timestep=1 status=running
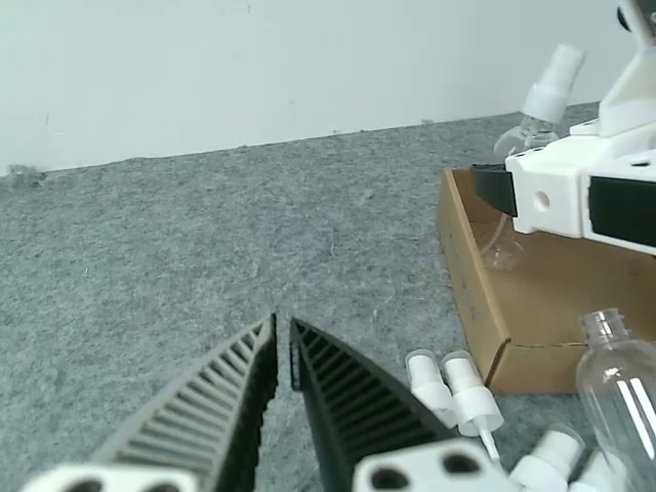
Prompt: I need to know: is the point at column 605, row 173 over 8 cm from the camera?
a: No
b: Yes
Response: b

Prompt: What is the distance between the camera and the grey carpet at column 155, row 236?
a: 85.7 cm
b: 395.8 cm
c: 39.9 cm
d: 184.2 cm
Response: c

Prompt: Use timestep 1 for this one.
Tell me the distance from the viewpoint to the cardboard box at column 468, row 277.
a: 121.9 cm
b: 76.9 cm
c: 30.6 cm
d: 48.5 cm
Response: c

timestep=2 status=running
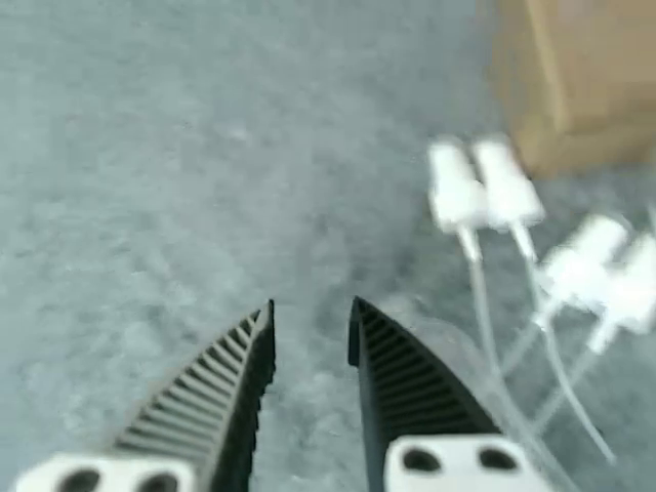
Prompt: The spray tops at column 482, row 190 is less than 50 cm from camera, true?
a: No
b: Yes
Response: b

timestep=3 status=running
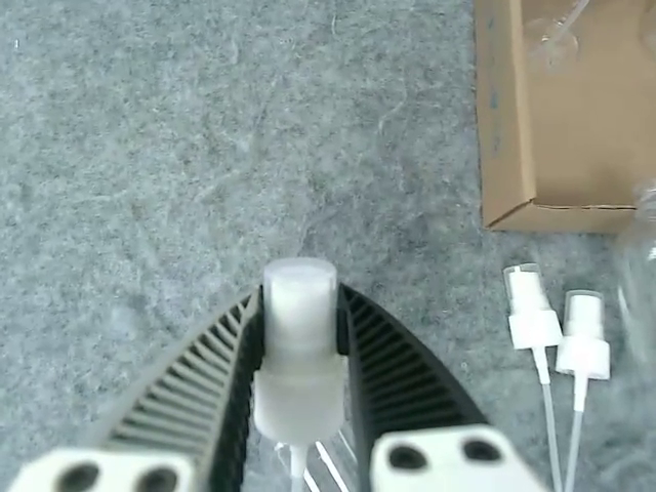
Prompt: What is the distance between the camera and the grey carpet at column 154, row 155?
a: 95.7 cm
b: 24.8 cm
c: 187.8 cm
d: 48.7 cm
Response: b

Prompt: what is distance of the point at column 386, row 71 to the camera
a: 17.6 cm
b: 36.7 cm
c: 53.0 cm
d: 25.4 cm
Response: d

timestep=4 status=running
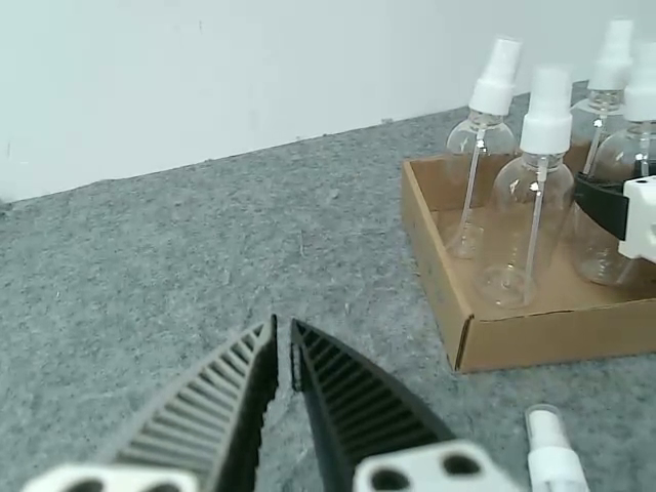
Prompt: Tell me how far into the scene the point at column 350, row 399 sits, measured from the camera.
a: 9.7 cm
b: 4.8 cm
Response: a

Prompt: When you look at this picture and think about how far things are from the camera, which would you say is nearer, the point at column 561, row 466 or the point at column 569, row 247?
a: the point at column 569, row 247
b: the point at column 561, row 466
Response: b

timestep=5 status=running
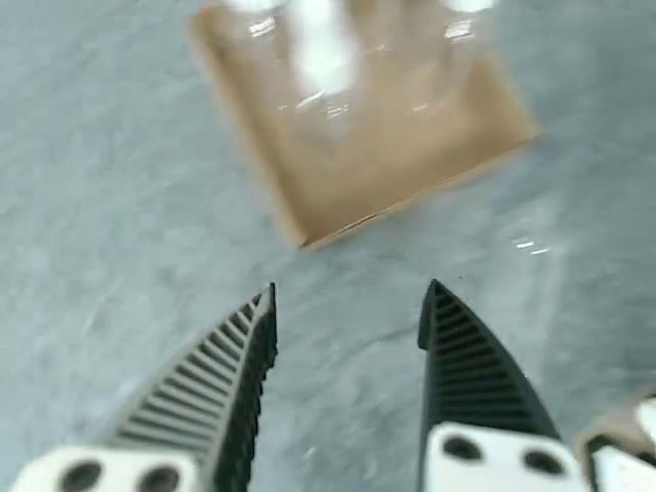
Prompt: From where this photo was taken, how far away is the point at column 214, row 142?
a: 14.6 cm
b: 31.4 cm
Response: b

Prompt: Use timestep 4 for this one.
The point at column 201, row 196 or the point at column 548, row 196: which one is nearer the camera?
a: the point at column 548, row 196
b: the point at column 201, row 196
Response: a

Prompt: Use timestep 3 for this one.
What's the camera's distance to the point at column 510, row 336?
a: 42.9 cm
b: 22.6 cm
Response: b

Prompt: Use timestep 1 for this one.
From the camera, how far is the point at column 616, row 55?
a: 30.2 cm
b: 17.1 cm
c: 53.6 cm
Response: c

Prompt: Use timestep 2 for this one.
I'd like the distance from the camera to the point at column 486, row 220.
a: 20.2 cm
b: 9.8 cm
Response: a

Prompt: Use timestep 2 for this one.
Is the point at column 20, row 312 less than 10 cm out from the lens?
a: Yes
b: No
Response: b

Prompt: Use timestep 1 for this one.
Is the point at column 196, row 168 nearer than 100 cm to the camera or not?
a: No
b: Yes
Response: b

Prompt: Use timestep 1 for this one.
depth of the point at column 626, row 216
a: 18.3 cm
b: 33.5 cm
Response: a

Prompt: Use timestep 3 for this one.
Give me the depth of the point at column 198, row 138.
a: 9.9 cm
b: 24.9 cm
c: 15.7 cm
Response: b

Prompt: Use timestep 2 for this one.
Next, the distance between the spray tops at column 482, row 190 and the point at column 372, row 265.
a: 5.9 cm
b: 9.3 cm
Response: a

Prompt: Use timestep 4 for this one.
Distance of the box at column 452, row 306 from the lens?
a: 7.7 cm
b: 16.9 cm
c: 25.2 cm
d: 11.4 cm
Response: c

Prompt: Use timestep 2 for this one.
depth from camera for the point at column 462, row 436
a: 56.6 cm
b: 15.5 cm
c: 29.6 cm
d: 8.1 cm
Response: d

